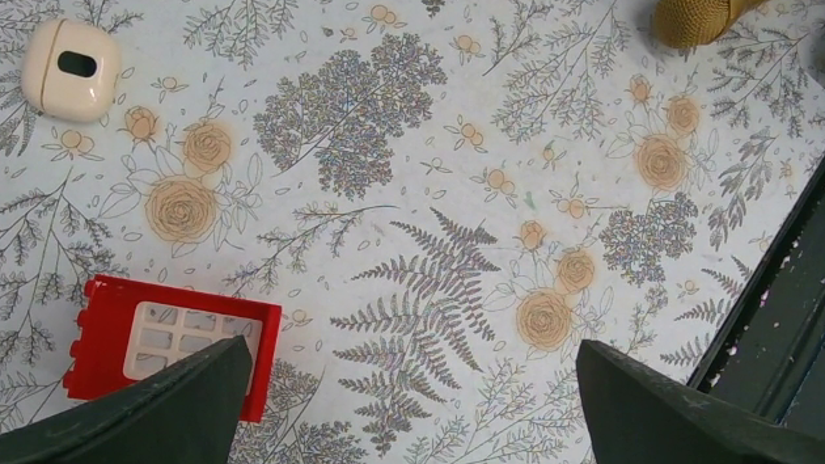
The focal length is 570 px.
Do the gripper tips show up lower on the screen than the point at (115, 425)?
No.

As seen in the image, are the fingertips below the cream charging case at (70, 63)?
Yes.

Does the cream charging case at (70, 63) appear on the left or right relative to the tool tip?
Left.

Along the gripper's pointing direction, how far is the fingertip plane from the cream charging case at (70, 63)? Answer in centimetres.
About 20.1 centimetres.

